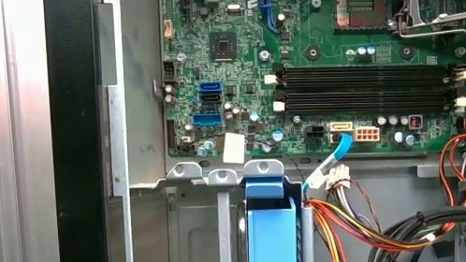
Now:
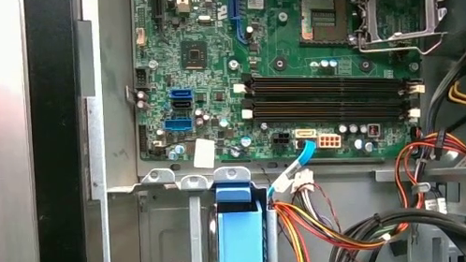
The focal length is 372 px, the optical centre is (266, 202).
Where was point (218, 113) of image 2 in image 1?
[248, 106]
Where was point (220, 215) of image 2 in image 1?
[250, 213]
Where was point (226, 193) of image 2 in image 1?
[257, 188]
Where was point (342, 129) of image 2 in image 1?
[381, 121]
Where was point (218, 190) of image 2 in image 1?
[248, 185]
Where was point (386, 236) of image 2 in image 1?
[431, 236]
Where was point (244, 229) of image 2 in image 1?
[276, 228]
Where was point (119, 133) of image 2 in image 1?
[146, 128]
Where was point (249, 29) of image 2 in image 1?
[280, 17]
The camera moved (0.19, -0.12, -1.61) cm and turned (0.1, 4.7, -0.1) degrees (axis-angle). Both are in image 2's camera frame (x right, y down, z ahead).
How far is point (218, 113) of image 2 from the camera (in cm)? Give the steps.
Same point in image 1: (248, 106)
Lens distortion: small
Without the rotation = (248, 106) rotated by (-0.1, -4.7, 0.1) degrees = (217, 106)
Disparity in y = 106 - 113 = -7 px, too small to triangulate
Depth: about 31.0 cm
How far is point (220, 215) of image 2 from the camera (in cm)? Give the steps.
Same point in image 1: (250, 213)
Lens distortion: small
Without the rotation = (250, 213) rotated by (-0.1, -4.7, 0.1) degrees = (219, 214)
Disparity in x = 219 - 220 = -1 px, too small to triangulate
Depth: about 17.7 cm
